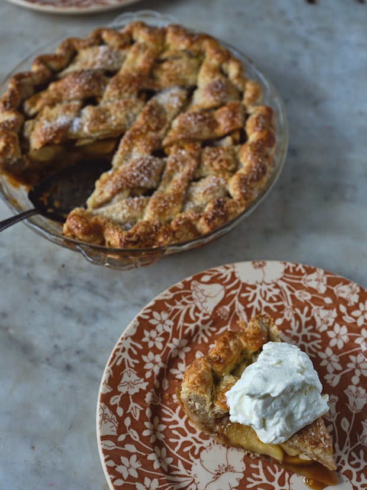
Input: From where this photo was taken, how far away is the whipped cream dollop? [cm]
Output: 56.8 cm
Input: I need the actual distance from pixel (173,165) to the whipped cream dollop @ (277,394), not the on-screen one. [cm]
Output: 23.1 cm
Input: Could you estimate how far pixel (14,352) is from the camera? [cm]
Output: 66.0 cm
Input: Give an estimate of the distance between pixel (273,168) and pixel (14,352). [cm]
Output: 26.7 cm
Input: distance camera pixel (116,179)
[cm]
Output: 69.5 cm
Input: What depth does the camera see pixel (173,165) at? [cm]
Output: 70.6 cm
